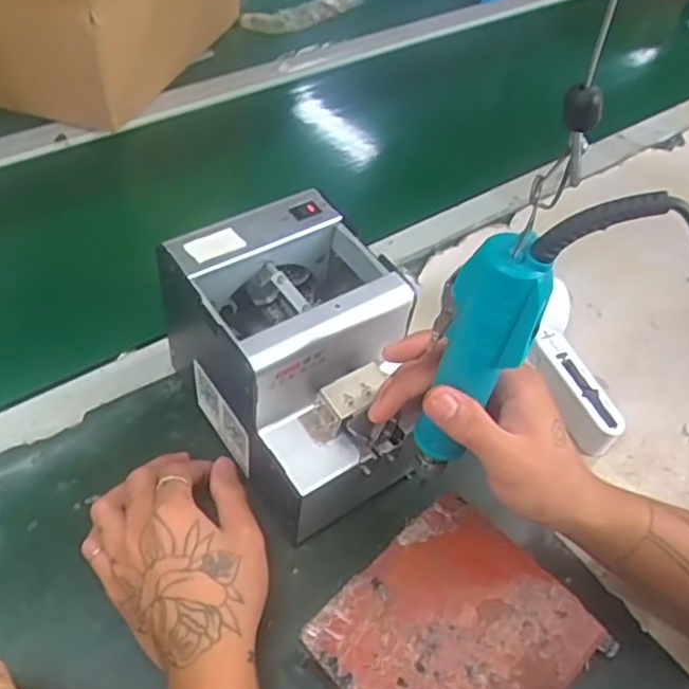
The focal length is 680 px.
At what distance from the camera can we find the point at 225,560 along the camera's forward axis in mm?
407

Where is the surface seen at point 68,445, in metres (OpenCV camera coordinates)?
(-0.205, 0.075, 0.507)

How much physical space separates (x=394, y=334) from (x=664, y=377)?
11.58 inches

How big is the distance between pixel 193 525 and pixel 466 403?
0.590 feet

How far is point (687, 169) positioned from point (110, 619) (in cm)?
77.6

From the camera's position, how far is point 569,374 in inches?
21.79

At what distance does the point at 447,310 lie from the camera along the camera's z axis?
14.13 inches

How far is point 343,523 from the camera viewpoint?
1.632 ft

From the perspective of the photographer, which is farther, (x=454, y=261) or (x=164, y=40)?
(x=164, y=40)

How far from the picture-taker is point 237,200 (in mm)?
945

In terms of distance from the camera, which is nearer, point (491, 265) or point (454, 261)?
point (491, 265)

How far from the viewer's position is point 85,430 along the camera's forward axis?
514 millimetres

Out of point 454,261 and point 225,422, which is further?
point 454,261

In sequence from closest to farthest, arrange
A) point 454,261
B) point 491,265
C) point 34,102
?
point 491,265
point 454,261
point 34,102

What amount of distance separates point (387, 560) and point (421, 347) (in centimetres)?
14.2

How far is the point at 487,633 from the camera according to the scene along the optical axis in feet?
1.37

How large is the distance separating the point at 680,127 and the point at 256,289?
663 millimetres

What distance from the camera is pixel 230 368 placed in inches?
17.04

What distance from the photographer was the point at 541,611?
1.405ft

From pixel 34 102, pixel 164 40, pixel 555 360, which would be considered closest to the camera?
pixel 555 360

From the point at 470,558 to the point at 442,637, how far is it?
5.6 centimetres

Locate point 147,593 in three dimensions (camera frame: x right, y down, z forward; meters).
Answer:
(-0.115, 0.146, 0.401)

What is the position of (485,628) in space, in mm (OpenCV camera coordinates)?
(86, 174, 419)
